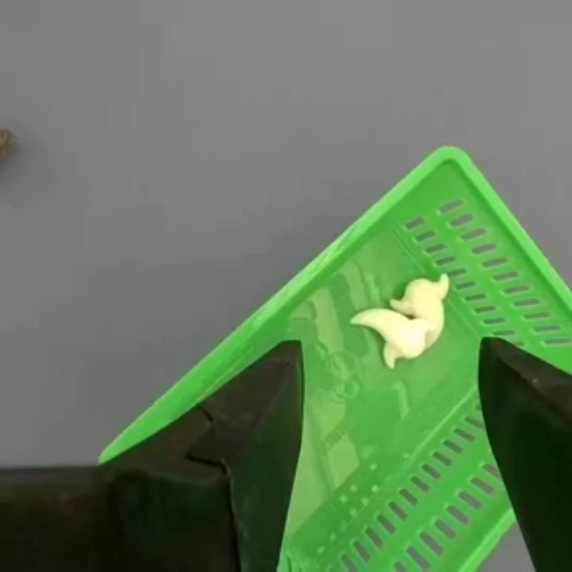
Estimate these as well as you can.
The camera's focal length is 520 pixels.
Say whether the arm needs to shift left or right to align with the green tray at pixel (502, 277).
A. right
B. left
A
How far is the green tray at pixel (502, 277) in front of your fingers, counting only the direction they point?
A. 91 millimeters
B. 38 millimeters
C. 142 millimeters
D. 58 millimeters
A
